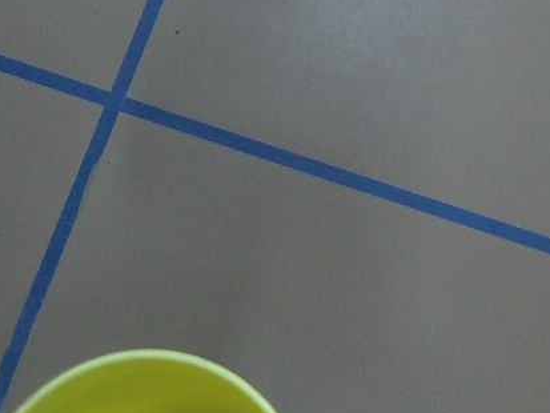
I'd like to know the distance between the spot at <73, 356> and the spot at <119, 0>. (Unit: millimeters) Number only. 223
What's the range from the camera to the spot at <241, 331>? (Unit: millimeters) Number only. 379
Give me the direct distance from the spot at <111, 17> to the spot at <241, 331>. (Unit: millimeters) Number only. 214
Could you work out the distance between the spot at <265, 1> and the spot at <227, 129>? (Unit: millimeters) Number only. 90
Estimate the distance between the camera and the spot at <111, 17>. (Unit: millimeters) Number only. 385
How much distance separates the camera from the spot at <268, 73>? (Unit: millimeters) Number only. 393
the depth at the spot at <119, 0>? (Unit: millimeters) Number only. 386
